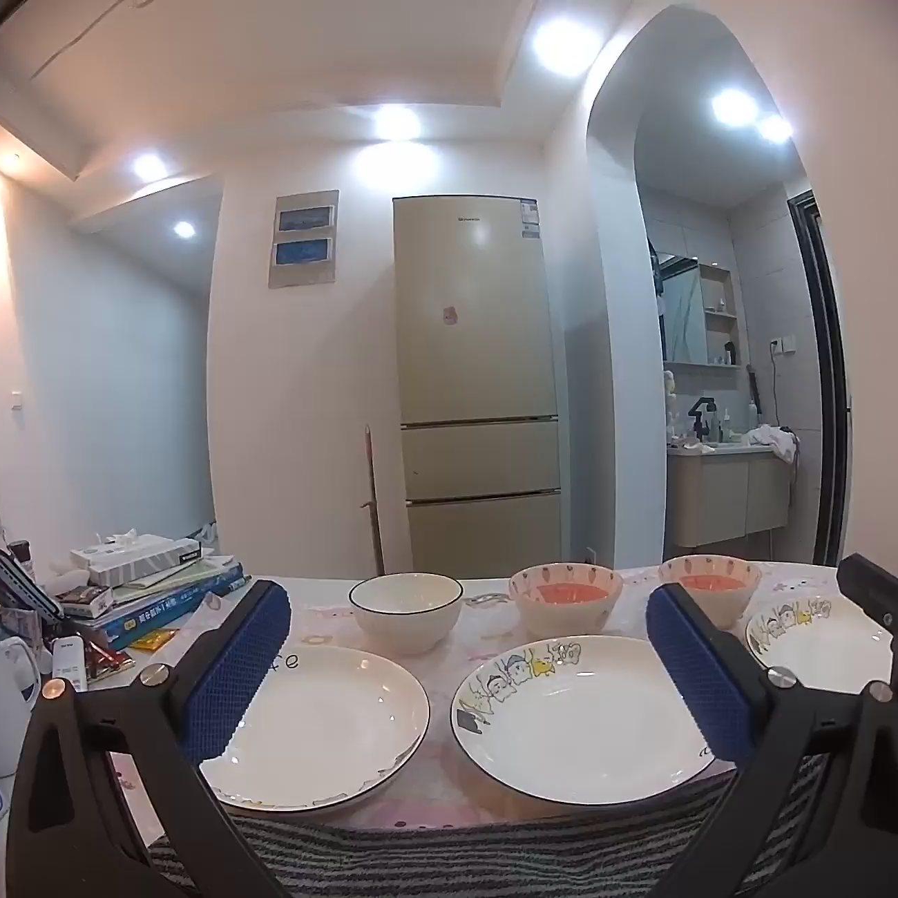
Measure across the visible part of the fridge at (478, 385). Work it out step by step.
True span ≈ 50.9 cm
Edges: (399, 390), (555, 381)
Span in the image = √((555 − 399)² + (390 − 381)²) = 156 px
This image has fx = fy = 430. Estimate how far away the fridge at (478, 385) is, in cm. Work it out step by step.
Distance = focal length × true span ÷ span in the image = 430 × 50.9 ÷ 156 = 140.3 cm
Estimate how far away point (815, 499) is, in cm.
160.4
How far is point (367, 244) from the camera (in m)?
1.727
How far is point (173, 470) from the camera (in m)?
3.029
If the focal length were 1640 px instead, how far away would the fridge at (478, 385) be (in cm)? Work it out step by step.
Distance = focal length × true span ÷ span in the image = 1640 × 50.9 ÷ 156 = 535.1 cm
